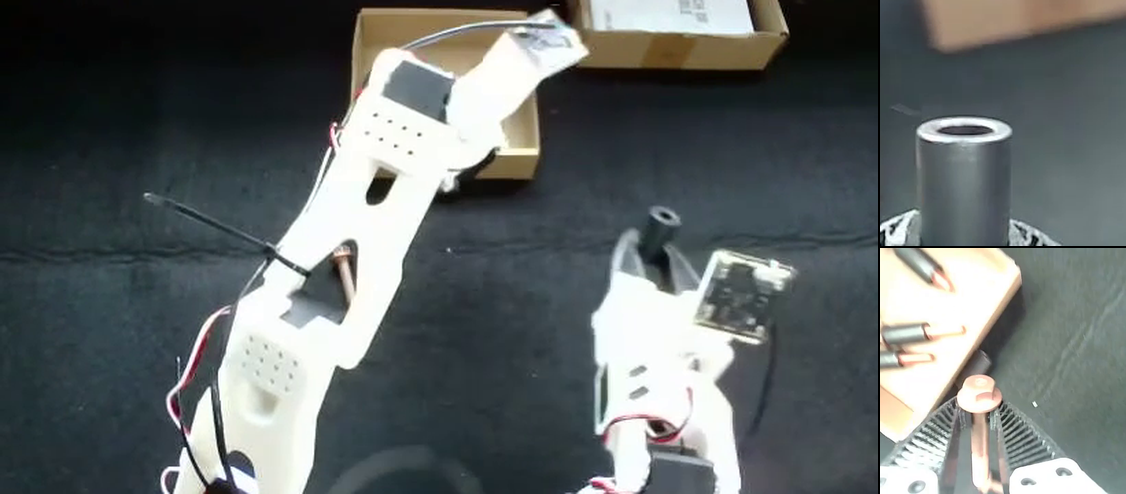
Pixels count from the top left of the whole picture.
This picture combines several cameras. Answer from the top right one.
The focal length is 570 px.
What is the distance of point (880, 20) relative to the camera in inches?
17.22

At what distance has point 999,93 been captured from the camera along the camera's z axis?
0.354 m

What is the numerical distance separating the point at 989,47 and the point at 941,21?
0.036 m

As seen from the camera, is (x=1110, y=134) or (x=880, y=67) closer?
(x=1110, y=134)

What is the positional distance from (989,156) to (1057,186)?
0.186 metres

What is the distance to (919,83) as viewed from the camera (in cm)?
37.4

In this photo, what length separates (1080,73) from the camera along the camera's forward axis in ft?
1.171

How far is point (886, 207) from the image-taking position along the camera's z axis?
302 mm

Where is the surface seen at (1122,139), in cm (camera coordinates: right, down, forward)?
(6.5, 0.9, 31.3)

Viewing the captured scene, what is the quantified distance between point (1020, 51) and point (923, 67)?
66 mm

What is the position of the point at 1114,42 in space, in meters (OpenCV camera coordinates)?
(0.071, -0.052, 0.375)

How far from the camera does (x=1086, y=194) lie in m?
0.289

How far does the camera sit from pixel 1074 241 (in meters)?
0.271

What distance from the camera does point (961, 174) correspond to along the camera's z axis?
0.114 metres

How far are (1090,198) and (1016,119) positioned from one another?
0.072 m

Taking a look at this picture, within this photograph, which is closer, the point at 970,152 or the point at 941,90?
the point at 970,152

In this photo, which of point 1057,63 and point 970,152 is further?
point 1057,63

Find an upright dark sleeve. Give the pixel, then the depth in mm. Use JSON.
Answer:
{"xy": [963, 202], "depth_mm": 116}
